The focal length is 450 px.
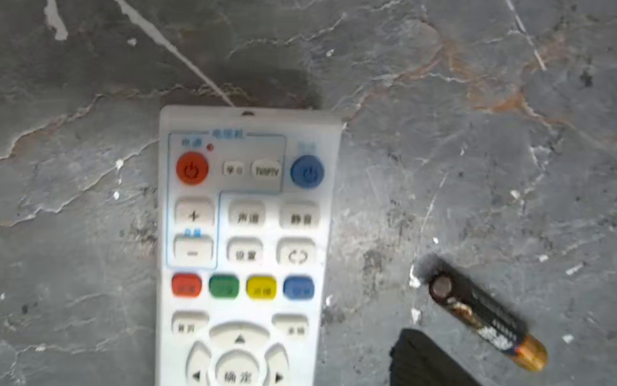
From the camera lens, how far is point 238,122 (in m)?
0.118

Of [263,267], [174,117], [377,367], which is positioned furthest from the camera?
[377,367]

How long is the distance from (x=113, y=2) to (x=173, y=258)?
0.070 meters

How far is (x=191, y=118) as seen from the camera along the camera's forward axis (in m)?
0.114

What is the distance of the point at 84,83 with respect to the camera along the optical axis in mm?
114

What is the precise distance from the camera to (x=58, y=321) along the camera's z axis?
0.144 m

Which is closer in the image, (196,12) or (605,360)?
(196,12)

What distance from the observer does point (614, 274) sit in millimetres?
186

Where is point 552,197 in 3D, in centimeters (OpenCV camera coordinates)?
(7.3, -0.1, 16.8)

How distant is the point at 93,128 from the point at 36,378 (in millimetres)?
90

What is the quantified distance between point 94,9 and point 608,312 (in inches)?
7.64

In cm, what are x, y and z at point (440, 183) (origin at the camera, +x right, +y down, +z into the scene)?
(3.8, -0.4, 15.7)

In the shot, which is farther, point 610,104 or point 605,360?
point 605,360

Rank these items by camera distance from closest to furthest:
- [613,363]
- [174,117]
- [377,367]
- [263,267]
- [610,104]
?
[174,117], [263,267], [610,104], [377,367], [613,363]

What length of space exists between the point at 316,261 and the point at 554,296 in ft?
0.304

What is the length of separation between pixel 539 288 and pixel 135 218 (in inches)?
5.38

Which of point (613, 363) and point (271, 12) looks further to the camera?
point (613, 363)

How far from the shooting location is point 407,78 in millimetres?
139

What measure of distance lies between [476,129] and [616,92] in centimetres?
4.1

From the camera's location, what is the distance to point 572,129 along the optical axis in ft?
0.522

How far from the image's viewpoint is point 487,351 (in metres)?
0.189

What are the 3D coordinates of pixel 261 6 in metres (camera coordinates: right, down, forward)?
(-0.013, -0.049, 0.119)

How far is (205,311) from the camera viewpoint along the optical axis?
0.136 metres
